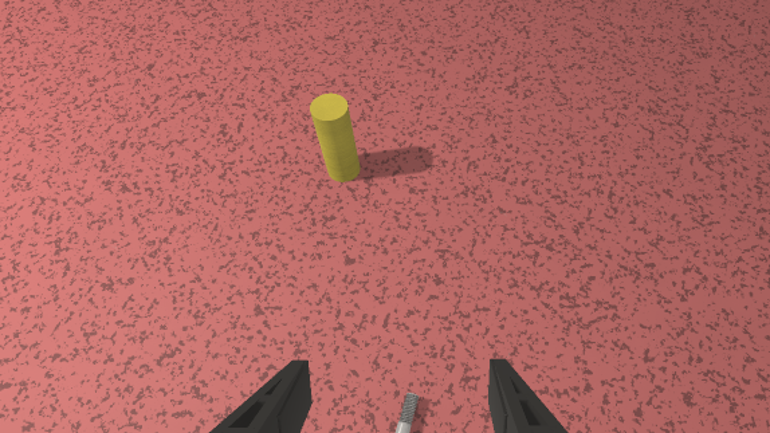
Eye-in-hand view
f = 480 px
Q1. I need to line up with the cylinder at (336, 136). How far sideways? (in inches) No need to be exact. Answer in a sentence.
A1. The off-center distance of the cylinder at (336, 136) from the gripper centerline is 2 in left.

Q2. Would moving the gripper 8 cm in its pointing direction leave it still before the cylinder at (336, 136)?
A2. yes

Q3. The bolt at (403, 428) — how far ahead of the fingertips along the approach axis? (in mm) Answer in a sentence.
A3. The forward offset of the bolt at (403, 428) from the gripper's fingertips along the tool axis is 87 mm.

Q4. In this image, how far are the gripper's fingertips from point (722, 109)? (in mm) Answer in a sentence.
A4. Distance from the claw tips to point (722, 109) is estimated at 388 mm.

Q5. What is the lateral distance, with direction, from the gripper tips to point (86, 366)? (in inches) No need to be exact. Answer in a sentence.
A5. To be in line with point (86, 366), the fingertips should slide 8 in left.

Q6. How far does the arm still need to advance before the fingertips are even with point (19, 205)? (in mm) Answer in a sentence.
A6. Moving straight along its axis, the tool tip reaches the level of point (19, 205) after 213 mm.

